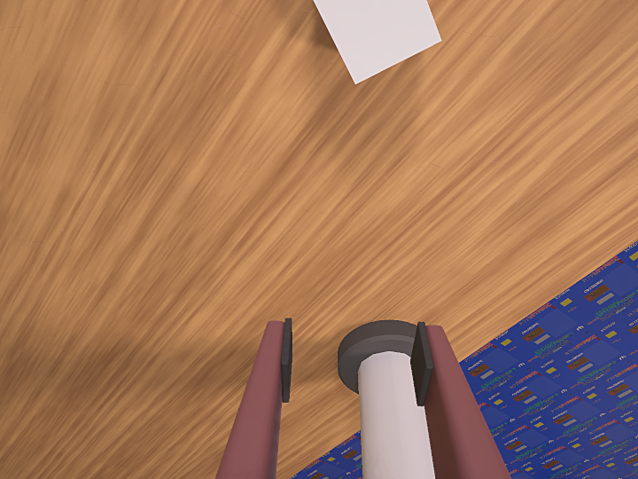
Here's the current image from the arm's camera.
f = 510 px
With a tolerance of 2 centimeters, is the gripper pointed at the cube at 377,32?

No.

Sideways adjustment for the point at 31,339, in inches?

Roughly 10.8 inches left.

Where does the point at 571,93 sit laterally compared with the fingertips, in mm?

144 millimeters right to line up with the point at 571,93.

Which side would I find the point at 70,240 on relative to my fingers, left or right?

I'd say left.

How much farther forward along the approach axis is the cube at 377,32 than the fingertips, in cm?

Still 16.7 centimeters.

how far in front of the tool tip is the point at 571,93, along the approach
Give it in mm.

The point at 571,93 is 215 millimeters ahead.

